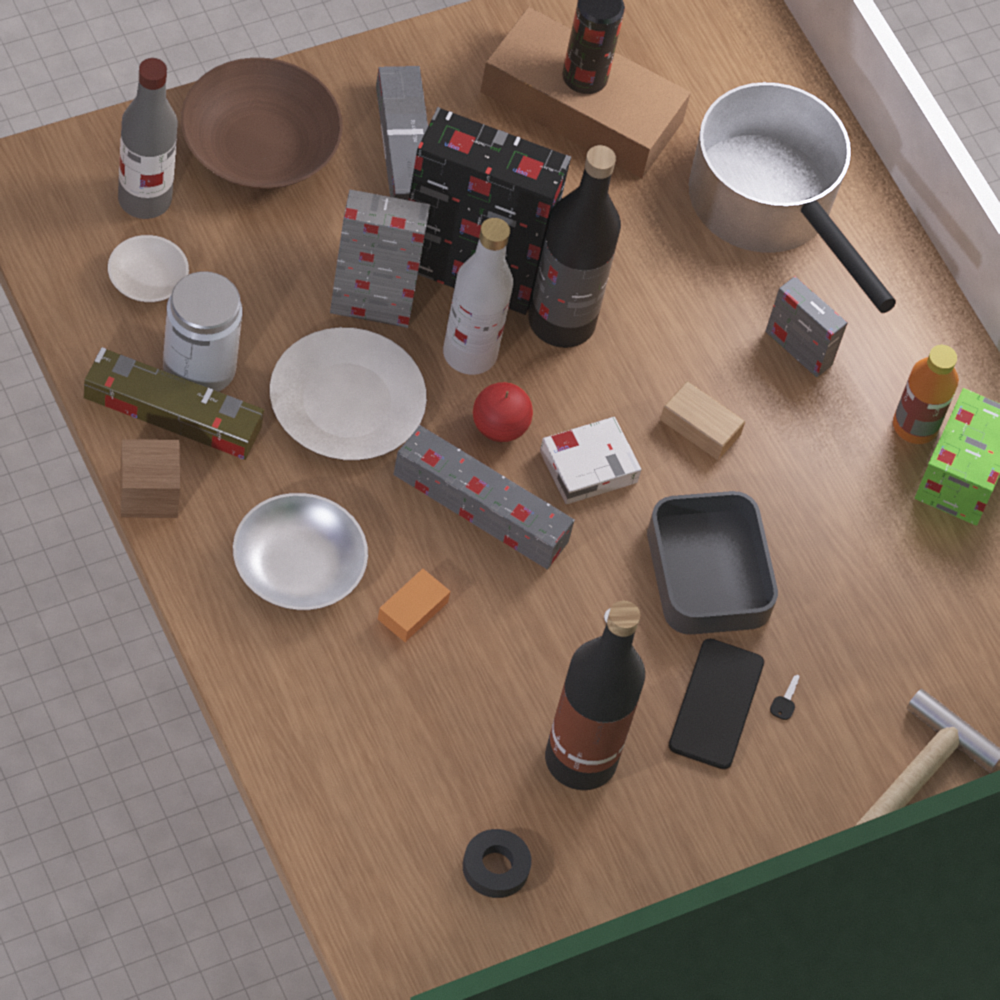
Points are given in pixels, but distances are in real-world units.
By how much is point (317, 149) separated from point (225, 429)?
0.404 m

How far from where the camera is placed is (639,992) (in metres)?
3.542

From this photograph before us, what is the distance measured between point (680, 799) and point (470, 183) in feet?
2.268

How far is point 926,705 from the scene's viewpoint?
383.1 centimetres

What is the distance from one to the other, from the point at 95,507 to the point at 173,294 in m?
1.120

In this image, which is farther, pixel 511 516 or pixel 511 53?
pixel 511 53

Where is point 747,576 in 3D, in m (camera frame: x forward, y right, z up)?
(3.913, 0.264, -0.082)

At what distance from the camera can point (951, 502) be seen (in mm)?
3970

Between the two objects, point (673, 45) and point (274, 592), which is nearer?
point (274, 592)

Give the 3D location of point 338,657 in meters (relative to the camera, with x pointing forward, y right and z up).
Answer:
(3.806, -0.167, -0.163)

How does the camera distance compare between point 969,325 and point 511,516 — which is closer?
point 511,516

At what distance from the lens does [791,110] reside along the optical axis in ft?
13.699

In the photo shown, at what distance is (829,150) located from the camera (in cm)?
417.0

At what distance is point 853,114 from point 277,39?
136.2 cm

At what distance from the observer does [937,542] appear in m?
3.968

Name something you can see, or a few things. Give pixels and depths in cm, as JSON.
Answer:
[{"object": "box", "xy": [585, 120], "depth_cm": 414.7}]

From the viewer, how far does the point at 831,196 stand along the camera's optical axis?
409.9 cm

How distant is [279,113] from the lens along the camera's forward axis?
13.630 ft
